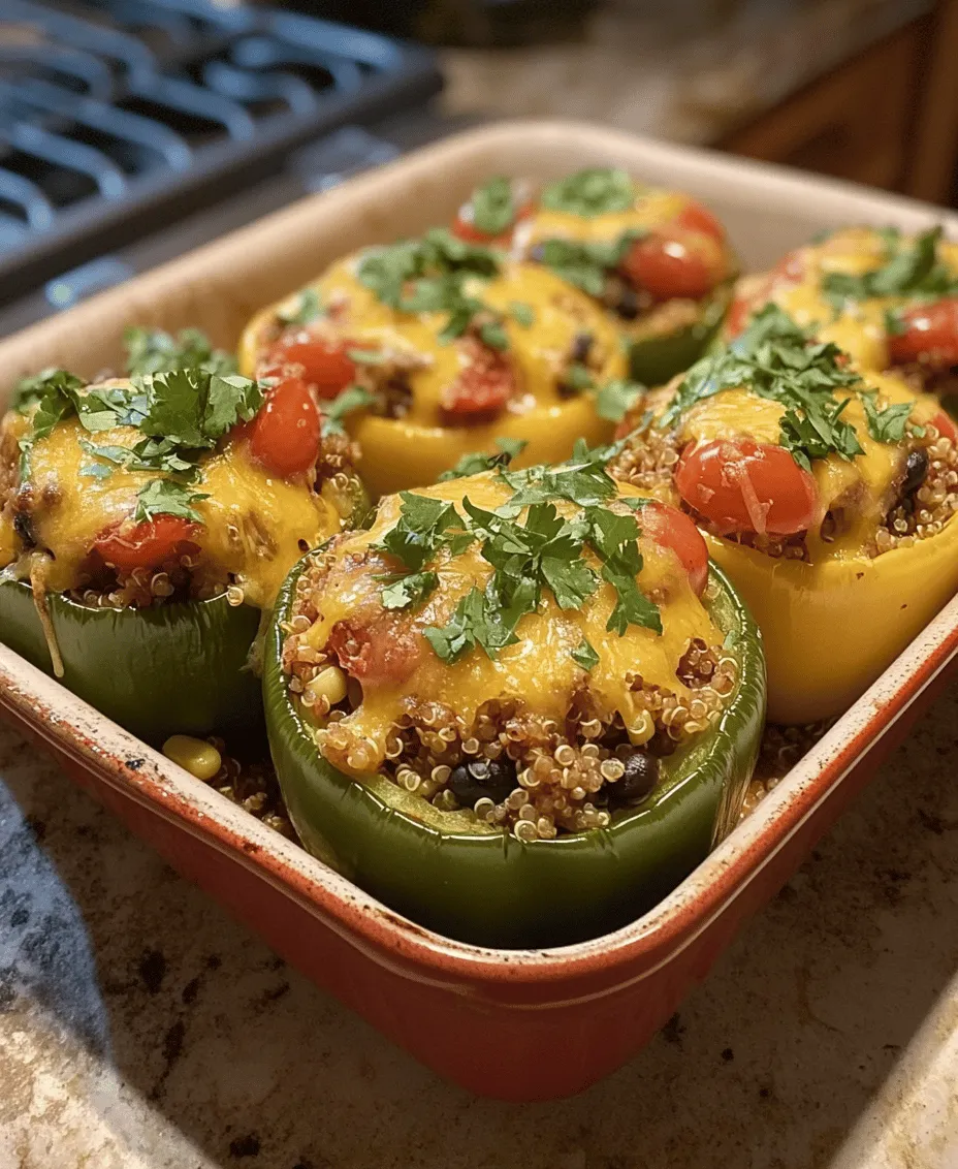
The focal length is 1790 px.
What depth does the camera see the stuffed bell pepper at (513, 701) at?
a) 598 millimetres
b) 300 millimetres
c) 843 millimetres
d) 423 millimetres

b

Measure the red tomato piece at (746, 486) for me, longest side.
a) 8 millimetres
b) 15 millimetres
c) 27 millimetres

c

quick check: the green bell pepper at (498, 862) or the yellow bell pepper at (440, 369) closer to cam?
a) the green bell pepper
b) the yellow bell pepper

a

How long is the yellow bell pepper at (440, 369) in reality?
a) 90 millimetres
b) 42 millimetres
c) 132 millimetres
d) 62 millimetres

a

how wide the green bell pepper at (498, 862) is?
a) 74 millimetres
b) 125 millimetres
c) 211 millimetres
d) 44 millimetres

a

